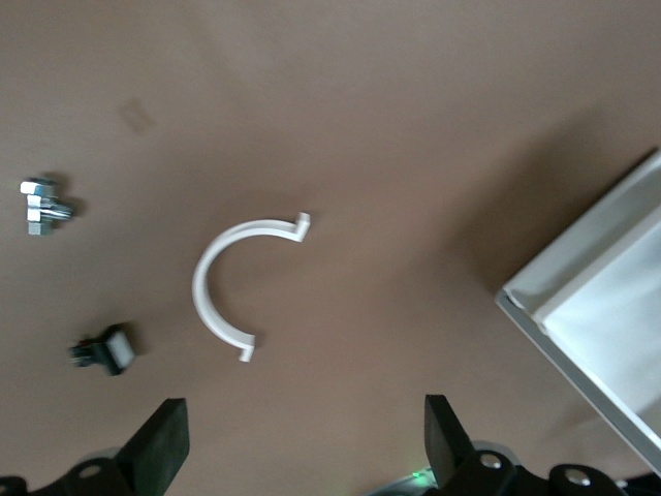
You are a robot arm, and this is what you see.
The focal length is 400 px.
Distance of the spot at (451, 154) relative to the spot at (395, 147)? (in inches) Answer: ~2.6 in
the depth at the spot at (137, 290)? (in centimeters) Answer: ~45.7 cm
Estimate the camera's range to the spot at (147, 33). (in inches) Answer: ~14.1 in
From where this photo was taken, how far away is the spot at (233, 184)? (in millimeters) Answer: ~423 mm
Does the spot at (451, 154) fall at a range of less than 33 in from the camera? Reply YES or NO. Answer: YES
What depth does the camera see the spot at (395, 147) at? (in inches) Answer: ~16.9 in
